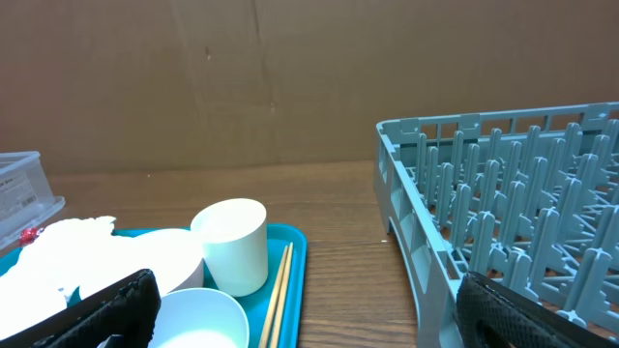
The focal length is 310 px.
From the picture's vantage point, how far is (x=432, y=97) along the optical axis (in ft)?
1.86

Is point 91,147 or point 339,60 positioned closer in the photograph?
point 339,60

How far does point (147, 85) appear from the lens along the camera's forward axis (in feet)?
2.00

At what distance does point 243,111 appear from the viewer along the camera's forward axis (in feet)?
2.00

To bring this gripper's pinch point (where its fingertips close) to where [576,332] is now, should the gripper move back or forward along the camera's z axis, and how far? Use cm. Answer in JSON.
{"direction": "back", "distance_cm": 3.5}

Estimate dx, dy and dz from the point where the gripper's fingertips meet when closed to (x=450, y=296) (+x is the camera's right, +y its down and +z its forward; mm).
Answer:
(88, 41, 96)

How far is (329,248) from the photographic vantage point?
1.293 ft

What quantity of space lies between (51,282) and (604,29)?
84.5 cm

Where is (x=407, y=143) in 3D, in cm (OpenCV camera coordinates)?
(16.2, -4.7, 50.5)

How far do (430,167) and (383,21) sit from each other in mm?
257

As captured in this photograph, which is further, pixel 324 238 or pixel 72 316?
pixel 324 238

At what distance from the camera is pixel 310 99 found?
0.59m

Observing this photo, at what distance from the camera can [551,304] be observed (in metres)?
0.28

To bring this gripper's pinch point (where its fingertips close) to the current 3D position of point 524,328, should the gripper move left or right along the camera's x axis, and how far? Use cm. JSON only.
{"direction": "right", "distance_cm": 4.7}

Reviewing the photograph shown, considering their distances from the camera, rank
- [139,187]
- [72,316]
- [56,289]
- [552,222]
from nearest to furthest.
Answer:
[72,316], [552,222], [56,289], [139,187]

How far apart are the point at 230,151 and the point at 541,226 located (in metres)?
0.53

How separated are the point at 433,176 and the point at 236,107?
37.9cm

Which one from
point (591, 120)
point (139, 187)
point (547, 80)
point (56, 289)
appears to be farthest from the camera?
point (139, 187)

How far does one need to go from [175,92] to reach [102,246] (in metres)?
0.34

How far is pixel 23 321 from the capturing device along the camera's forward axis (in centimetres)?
31.4

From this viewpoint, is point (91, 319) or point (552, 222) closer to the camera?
point (91, 319)

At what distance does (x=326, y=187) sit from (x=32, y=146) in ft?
2.25

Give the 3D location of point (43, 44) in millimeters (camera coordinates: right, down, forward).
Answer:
(-509, -247, 600)

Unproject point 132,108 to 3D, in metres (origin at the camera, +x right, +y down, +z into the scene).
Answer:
(-0.357, -0.131, 0.637)

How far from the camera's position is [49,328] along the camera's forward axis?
0.197ft

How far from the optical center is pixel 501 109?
22.17 inches

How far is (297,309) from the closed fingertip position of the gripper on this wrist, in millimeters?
219
